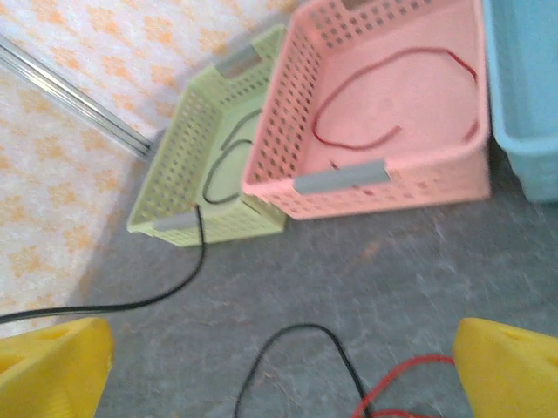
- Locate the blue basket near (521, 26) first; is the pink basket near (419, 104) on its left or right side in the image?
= left
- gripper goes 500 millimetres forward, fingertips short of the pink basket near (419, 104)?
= no
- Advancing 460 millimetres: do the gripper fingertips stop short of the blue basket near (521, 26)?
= no
